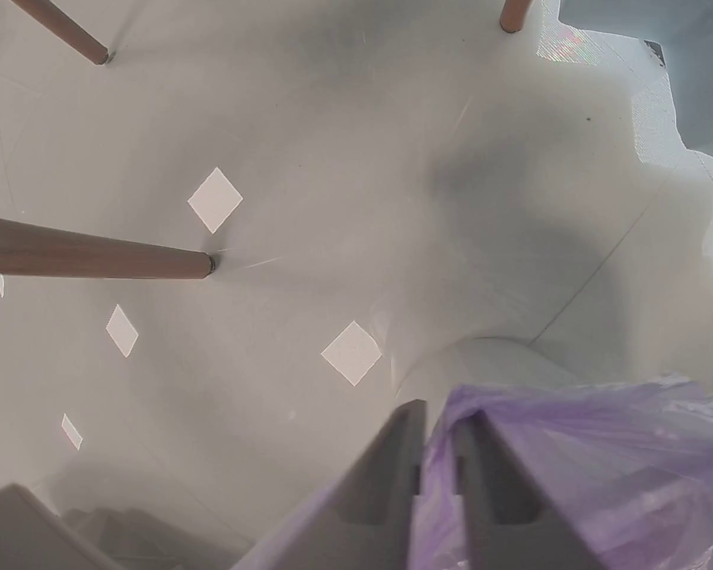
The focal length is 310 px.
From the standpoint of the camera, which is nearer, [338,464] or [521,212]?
[521,212]

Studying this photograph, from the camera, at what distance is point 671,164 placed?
22.2cm

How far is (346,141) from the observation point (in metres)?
0.292

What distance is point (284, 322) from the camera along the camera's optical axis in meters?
0.326

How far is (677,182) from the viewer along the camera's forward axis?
0.223m

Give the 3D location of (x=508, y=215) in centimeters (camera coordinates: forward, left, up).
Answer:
(27.0, -14.7, 6.7)

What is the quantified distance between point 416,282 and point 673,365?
0.347 meters

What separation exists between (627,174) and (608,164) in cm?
2.7

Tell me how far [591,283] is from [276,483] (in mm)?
438

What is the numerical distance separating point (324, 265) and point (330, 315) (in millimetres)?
51

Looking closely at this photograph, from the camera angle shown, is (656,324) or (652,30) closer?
(652,30)

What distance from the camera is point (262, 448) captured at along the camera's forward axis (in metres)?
0.357

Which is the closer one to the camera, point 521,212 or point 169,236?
point 521,212

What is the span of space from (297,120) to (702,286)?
1.734 feet

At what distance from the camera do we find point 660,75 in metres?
0.206

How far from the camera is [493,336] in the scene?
0.287 meters

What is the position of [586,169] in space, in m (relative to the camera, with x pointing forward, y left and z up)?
(0.248, -0.237, 0.119)

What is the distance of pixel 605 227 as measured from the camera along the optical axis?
0.823 feet

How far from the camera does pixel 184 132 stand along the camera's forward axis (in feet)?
1.068

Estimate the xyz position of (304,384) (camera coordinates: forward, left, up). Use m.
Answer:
(0.333, 0.057, -0.106)

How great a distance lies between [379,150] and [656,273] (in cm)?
34.3
